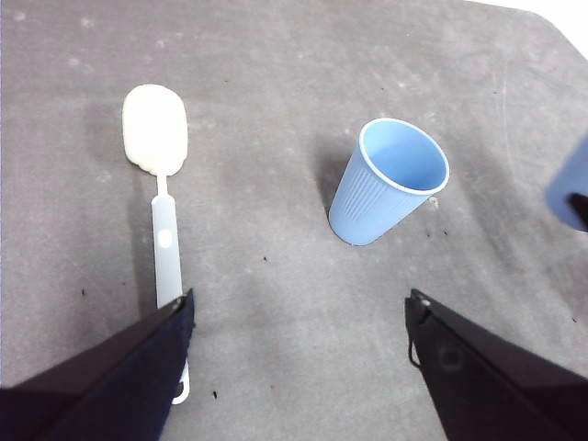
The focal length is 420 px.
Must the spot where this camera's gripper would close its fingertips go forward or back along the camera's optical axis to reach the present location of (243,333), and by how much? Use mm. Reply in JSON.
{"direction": "forward", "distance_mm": 201}

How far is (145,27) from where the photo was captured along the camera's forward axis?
0.506 meters

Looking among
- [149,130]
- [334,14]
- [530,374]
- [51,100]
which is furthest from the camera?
[334,14]

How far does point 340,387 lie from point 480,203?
308mm

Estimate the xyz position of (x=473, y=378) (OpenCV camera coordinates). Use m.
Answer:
(0.038, 0.035, 0.093)

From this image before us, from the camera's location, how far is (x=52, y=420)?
6.8 centimetres

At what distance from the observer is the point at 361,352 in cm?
35.7

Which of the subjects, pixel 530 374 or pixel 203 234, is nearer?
pixel 530 374

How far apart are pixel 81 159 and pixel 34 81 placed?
4.23 inches

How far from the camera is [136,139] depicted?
0.362 metres

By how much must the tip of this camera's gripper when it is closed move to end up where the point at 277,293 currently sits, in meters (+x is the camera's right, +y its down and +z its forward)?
(-0.021, 0.036, 0.230)

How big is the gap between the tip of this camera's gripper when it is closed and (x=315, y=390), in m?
0.221

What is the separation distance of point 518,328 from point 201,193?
1.133 feet

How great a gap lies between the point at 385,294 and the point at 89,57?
39.6 centimetres

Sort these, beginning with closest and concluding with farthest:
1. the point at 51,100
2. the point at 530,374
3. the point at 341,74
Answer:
the point at 530,374, the point at 51,100, the point at 341,74

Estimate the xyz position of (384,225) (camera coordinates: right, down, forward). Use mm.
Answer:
(77, 4, 384)

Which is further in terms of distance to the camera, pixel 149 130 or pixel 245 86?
pixel 245 86

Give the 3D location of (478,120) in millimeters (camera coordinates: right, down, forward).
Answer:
(264, -150, 625)

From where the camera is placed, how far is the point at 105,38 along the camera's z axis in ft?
1.553

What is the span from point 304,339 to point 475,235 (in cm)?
25.4

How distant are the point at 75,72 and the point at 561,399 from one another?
1.609 ft

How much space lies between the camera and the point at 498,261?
1.546ft

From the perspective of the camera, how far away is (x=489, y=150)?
592mm

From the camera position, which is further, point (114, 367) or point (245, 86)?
point (245, 86)

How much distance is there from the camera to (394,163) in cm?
40.0

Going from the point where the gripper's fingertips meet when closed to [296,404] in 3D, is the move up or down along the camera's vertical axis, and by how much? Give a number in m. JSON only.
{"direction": "down", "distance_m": 0.112}

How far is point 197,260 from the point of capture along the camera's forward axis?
35.7cm
